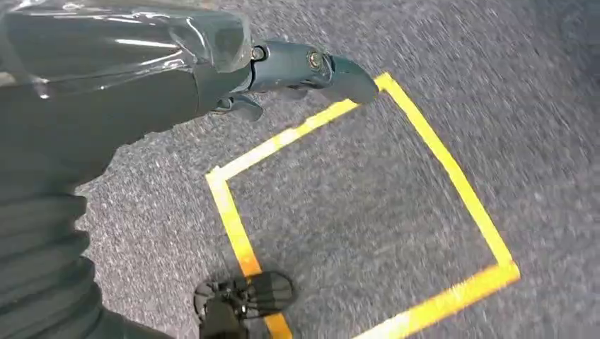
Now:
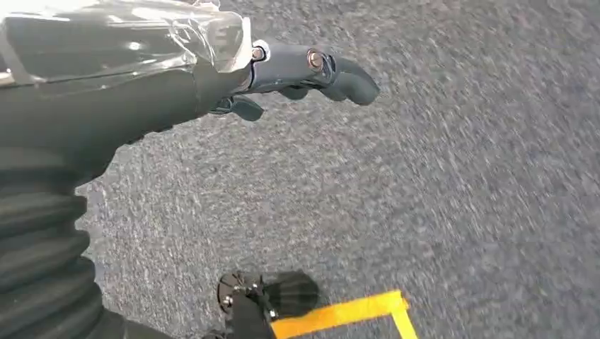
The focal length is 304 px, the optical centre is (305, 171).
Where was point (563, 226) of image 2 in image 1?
[515, 198]
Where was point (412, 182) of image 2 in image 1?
[375, 174]
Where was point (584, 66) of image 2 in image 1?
[513, 52]
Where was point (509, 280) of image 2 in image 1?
[474, 255]
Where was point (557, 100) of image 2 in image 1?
[496, 84]
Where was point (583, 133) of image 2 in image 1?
[521, 112]
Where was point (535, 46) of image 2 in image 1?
[470, 38]
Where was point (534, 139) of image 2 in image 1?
[480, 122]
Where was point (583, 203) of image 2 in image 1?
[529, 175]
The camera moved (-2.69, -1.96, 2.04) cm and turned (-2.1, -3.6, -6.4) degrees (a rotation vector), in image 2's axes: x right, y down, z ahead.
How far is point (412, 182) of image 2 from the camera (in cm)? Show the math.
In image 1: (375, 174)
Lens distortion: small
Corrected for the turn = (375, 174) rotated by (2.1, 3.6, 6.4) degrees = (395, 172)
Disparity in x = 395 - 412 = -17 px
Pixels from centre = 395 - 305 = 90 px
Depth = (focal length * move right - pixels from centre * move ahead) / disparity = (304 * (-2.69) - 90 * 2.04) / (-17) = (-817.76 - 183.6) / (-17) = -1001.36 / (-17) = 58.9 cm
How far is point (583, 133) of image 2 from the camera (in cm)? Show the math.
In image 1: (521, 112)
Lens distortion: small
Corrected for the turn = (521, 112) rotated by (2.1, 3.6, 6.4) degrees = (559, 124)
Disparity in x = 559 - 583 = -24 px
Pixels from centre = 559 - 305 = 254 px
Depth = (focal length * move right - pixels from centre * move ahead) / disparity = (304 * (-2.69) - 254 * 2.04) / (-24) = (-817.76 - 518.16) / (-24) = -1335.92 / (-24) = 55.7 cm
